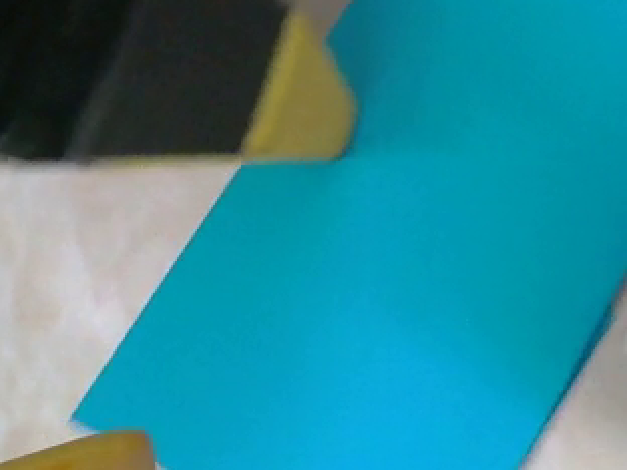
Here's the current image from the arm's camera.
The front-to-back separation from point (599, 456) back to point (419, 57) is 41 mm.
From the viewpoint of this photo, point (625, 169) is 183 mm away.
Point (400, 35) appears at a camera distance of 220 mm.
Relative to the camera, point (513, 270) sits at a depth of 191 mm.
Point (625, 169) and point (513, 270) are 36 mm apart.
